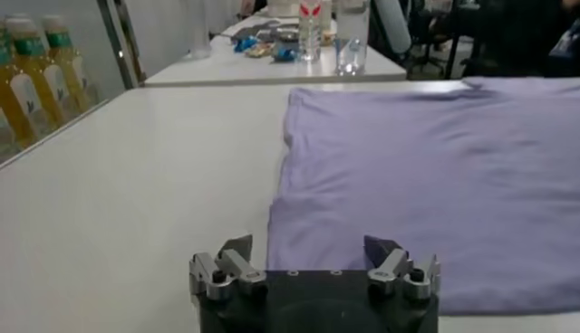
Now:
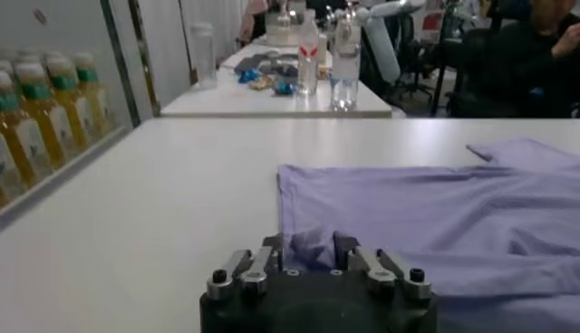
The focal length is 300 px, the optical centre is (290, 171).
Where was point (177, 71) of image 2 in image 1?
[176, 49]
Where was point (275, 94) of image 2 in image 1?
[275, 61]
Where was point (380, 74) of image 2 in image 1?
[389, 45]
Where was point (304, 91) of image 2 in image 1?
[307, 57]
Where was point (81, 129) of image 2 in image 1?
[56, 102]
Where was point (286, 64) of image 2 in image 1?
[287, 31]
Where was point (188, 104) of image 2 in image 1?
[177, 73]
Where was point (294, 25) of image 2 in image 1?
out of view
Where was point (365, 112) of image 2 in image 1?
[375, 76]
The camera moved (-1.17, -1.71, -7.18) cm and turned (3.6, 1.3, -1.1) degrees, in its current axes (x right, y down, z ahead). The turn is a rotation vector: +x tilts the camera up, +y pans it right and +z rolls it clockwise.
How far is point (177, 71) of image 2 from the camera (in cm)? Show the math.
Match in image 1: (176, 49)
Lens distortion: small
Without the rotation = (176, 49) rotated by (-3.6, -1.3, 1.1) degrees = (173, 67)
Shift in x = 173 - 177 = -4 px, too small to triangulate
Depth ~ 284.2 cm
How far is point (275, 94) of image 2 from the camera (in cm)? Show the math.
Match in image 1: (275, 61)
Lens distortion: small
Without the rotation = (275, 61) rotated by (-3.6, -1.3, 1.1) degrees = (270, 81)
Shift in y = 81 - 94 = -13 px
Pixels from centre = 81 - 171 = -90 px
Depth = (focal length * move down - pixels from centre * move ahead) / shift = (300 * (-1.71) - (-90) * (-7.18)) / (-13) = (-513 - 646.2) / (-13) = -1159.2 / (-13) = 89.2 cm
